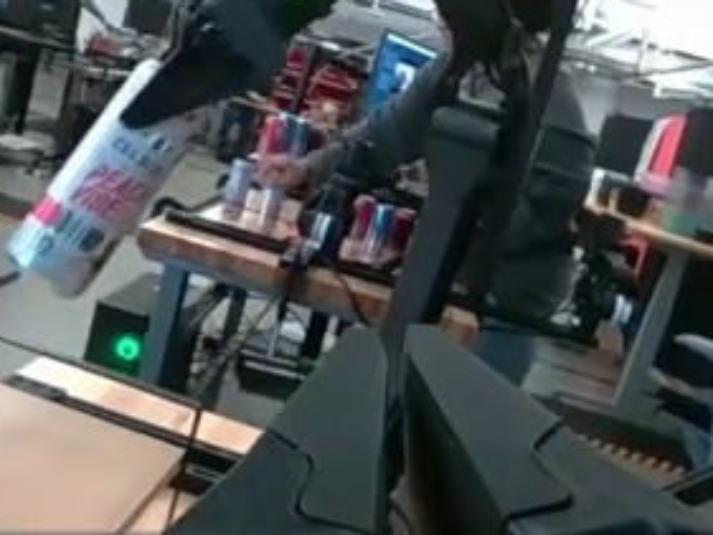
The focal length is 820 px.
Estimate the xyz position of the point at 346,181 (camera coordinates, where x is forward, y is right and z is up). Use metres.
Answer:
(2.043, -0.028, 0.216)

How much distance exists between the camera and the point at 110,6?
521.1cm

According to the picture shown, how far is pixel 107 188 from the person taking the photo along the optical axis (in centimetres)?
50.7

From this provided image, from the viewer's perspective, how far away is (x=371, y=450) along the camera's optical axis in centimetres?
7.2

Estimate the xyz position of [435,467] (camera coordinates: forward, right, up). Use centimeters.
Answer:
(8.4, 0.8, -2.0)

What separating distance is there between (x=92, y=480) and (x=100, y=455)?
0.033 meters

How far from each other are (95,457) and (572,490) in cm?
48.4

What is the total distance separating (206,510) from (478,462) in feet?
0.077

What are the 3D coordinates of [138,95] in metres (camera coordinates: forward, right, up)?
(0.495, -0.135, 0.106)

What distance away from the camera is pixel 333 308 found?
1810mm

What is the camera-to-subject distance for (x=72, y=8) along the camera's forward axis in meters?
5.139

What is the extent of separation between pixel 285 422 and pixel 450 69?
665 mm

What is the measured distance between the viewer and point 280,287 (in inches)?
72.05

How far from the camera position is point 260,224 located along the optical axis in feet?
7.003

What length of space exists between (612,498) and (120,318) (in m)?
2.373

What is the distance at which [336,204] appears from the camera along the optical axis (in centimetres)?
202.2

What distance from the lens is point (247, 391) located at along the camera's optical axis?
2.831 meters
